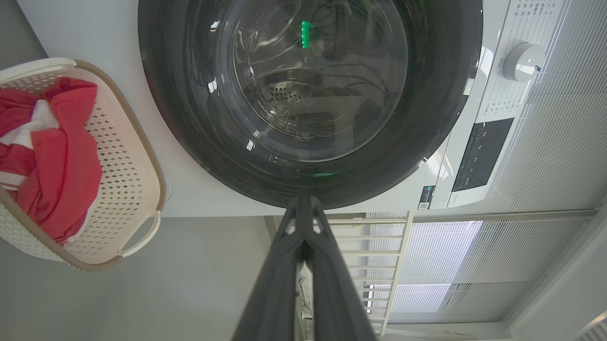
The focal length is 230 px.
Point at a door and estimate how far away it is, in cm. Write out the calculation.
Pixel: (446, 85)
Endpoints: (156, 104), (464, 104)
Size in pixels = 464 − 156 = 308 px
Physical size ≈ 46.2 cm
Distance from the camera = focal length × physical size ÷ size in pixels = 230 × 46.2 ÷ 308 = 34.5 cm
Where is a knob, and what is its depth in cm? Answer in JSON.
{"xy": [522, 61], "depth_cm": 32.1}
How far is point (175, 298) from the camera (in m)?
0.67
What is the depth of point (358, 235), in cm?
172.6
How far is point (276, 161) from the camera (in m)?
0.42
